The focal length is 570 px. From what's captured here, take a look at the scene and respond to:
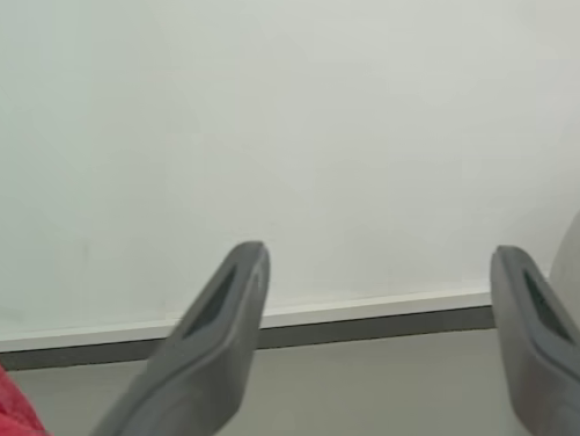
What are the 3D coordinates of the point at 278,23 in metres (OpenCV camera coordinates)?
(-0.012, -0.219, 0.654)

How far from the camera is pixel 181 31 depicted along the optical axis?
683 millimetres

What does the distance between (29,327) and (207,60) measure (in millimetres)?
547

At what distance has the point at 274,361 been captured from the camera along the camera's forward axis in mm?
863

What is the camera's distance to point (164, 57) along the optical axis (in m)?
0.70

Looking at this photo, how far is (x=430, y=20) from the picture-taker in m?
0.61

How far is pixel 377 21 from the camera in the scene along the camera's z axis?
628 mm

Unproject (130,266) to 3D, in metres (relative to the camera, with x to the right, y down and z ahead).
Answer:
(-0.226, 0.069, 0.867)

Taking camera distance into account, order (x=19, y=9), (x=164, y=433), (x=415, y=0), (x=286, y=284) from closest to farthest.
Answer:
(x=164, y=433) → (x=415, y=0) → (x=19, y=9) → (x=286, y=284)

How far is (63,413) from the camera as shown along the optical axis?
886mm

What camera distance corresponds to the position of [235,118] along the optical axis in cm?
72.1

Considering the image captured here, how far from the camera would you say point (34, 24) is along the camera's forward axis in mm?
717

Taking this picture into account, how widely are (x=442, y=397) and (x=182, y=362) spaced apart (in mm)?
694

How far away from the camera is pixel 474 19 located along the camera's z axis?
0.60 meters

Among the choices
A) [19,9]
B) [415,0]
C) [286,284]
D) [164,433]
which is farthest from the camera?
[286,284]

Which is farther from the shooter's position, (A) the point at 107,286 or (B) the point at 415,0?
(A) the point at 107,286

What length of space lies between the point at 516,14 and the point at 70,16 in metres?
0.51

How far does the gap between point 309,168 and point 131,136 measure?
0.23m

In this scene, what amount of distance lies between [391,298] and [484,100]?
12.24 inches

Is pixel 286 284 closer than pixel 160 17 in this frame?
No

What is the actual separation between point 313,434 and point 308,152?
356 mm

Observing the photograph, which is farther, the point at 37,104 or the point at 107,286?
the point at 107,286

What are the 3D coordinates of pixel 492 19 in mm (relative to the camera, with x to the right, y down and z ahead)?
(220, -219, 598)
